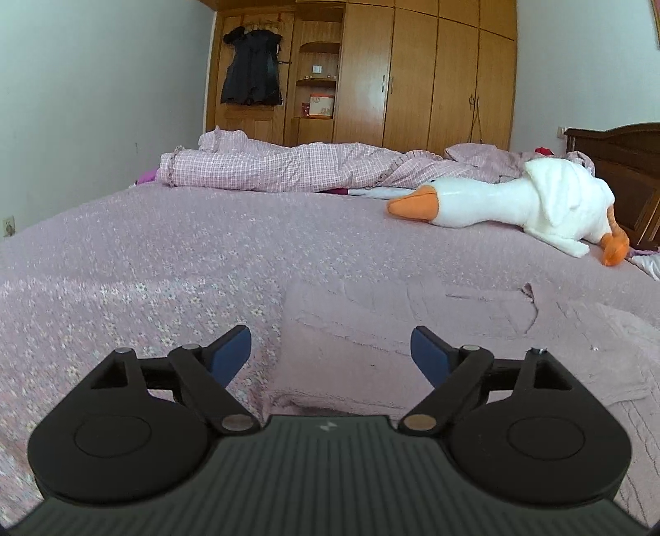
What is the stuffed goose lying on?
It is lying on the bed.
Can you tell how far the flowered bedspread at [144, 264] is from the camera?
Approximately 0.37 m
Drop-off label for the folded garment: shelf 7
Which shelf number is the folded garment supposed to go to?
It should go to shelf 7.
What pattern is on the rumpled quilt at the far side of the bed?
It has a checked pattern.
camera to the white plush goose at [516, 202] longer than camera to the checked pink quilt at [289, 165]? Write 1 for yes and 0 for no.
0
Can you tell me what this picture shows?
A black gripper faces a bedroom scene with a large bed, a plush toy, some bedding and knitwear, and wooden cupboards at the back.
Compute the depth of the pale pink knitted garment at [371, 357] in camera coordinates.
Approximately 0.26 m
